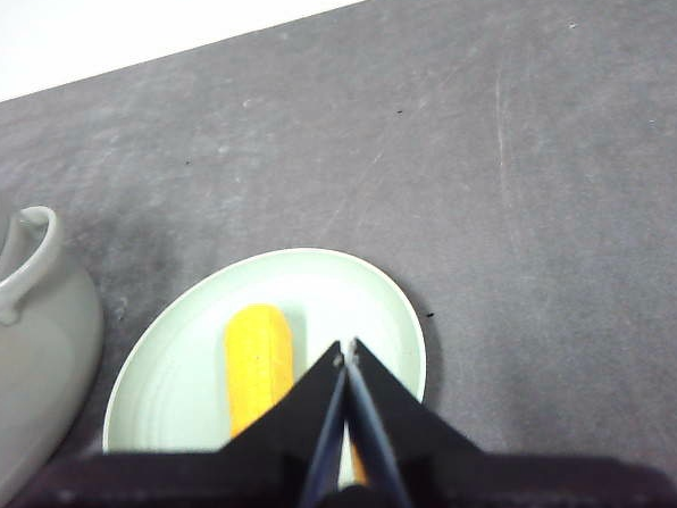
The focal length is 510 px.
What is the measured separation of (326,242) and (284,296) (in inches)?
2.42

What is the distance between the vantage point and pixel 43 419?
12.12 inches

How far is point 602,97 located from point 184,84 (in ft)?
1.62

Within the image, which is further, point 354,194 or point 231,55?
point 231,55

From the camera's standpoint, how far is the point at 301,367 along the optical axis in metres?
0.33

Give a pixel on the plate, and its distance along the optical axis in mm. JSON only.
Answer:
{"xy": [374, 291], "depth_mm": 342}

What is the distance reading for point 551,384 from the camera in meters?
0.29

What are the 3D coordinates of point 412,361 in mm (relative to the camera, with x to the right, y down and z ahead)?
(43, 63, 296)

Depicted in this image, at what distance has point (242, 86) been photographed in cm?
62.8

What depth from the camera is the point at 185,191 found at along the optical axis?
0.51m

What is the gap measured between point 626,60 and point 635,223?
0.21 m

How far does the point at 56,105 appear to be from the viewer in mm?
739

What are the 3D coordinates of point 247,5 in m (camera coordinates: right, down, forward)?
(-0.124, -0.339, 0.703)

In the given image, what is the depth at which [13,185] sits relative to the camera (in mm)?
608

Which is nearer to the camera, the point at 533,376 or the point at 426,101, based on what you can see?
the point at 533,376

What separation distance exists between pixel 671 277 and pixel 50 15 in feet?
2.59

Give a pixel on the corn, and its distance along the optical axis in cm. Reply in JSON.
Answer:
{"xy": [257, 364], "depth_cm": 29.7}

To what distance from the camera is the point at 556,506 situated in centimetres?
5.2
